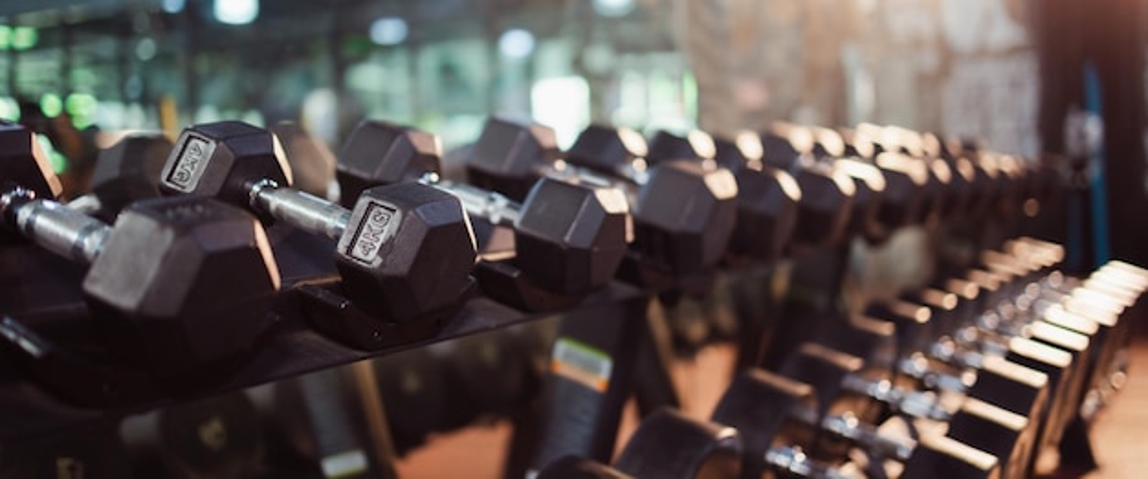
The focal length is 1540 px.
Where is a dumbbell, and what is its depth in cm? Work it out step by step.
Position in the image: (373, 235)
Edge pixels: (178, 144), (468, 283)
Size in the image = √((468 - 178)² + (283 - 144)²) = 322 px
True size ≈ 18.0 cm
Depth = focal length × true size / size in the image = 1540 × 18.0 / 322 = 86.1 cm
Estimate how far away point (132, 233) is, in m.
0.772
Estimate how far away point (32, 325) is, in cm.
81.3
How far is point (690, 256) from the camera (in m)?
1.128
